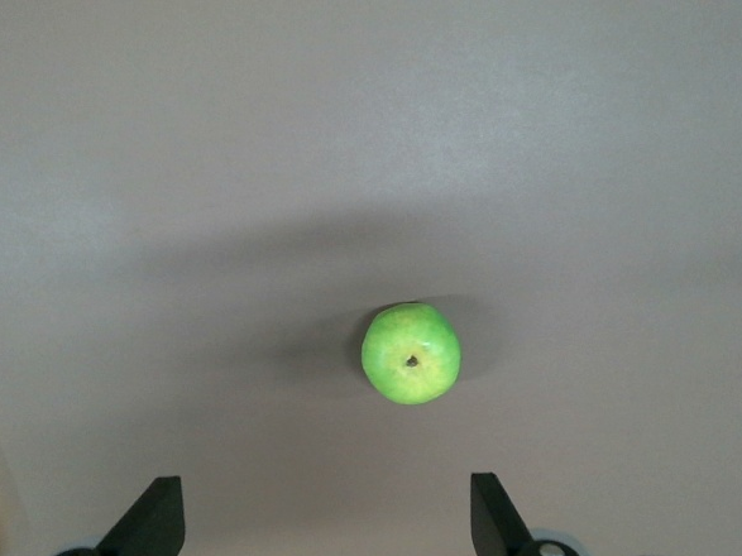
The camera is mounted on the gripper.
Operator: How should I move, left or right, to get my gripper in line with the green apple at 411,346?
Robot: right
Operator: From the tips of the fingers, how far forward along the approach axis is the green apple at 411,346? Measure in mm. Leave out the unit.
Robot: 202
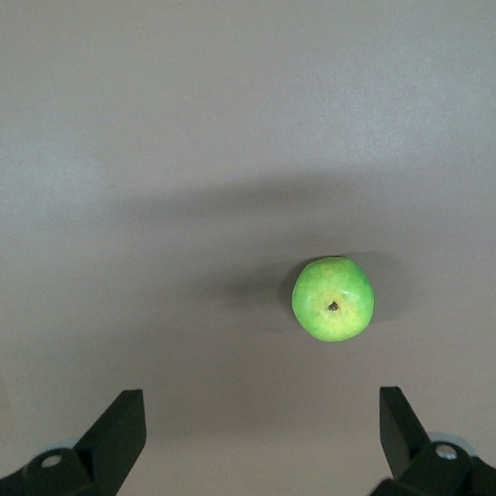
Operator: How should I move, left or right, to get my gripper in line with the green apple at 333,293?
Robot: right
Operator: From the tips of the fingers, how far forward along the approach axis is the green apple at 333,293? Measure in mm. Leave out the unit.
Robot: 194
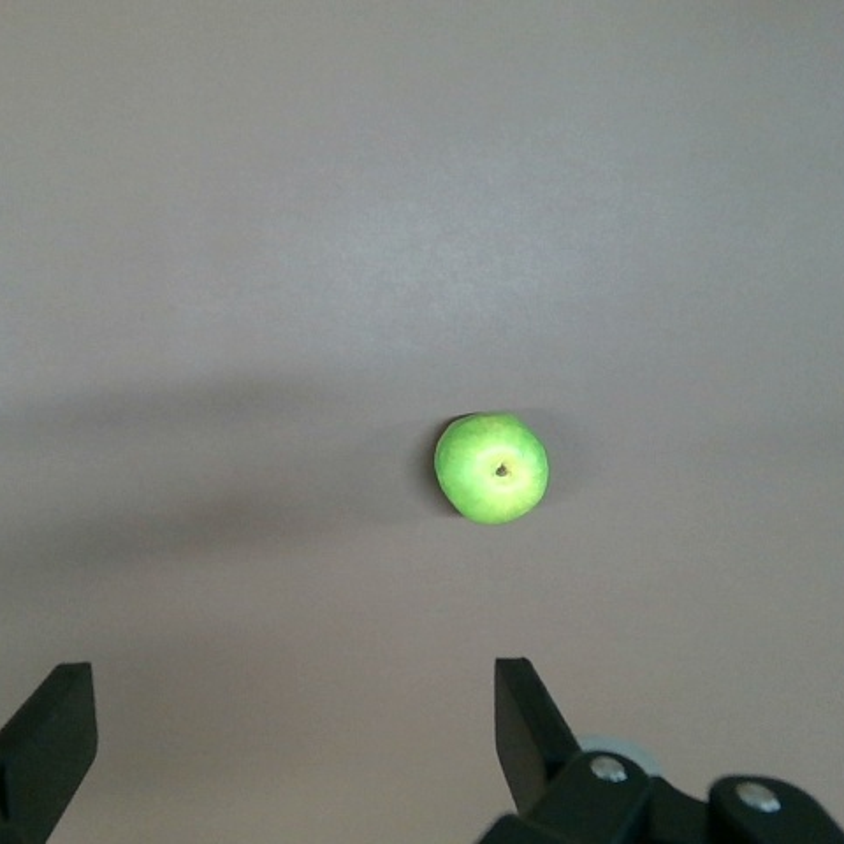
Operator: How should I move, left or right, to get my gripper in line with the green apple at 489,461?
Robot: right
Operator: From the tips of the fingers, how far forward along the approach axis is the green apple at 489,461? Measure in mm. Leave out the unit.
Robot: 294
